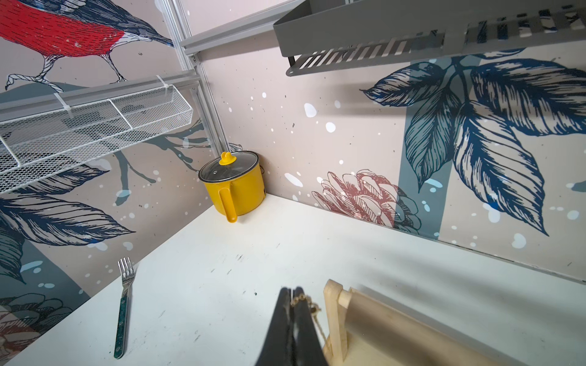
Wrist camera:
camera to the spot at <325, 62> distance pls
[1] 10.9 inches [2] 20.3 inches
[1] 10.9 inches
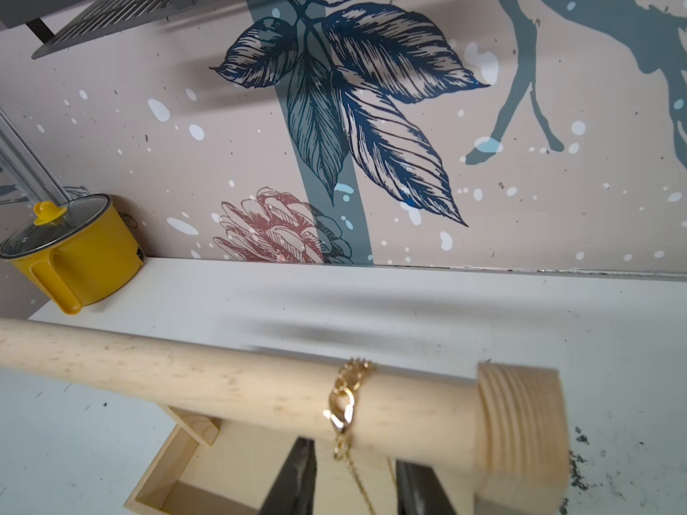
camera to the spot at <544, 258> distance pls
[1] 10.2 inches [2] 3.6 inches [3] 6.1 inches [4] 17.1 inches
[4] 17.1 inches
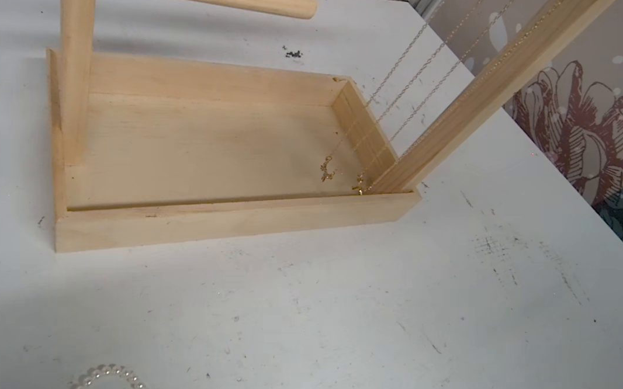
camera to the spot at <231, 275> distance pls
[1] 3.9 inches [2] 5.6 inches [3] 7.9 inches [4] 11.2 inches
[4] 11.2 inches
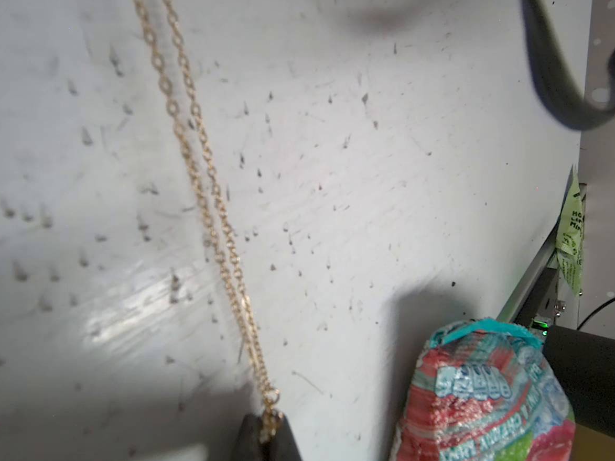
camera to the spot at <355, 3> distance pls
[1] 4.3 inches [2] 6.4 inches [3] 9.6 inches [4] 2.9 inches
[1] 4.3 inches
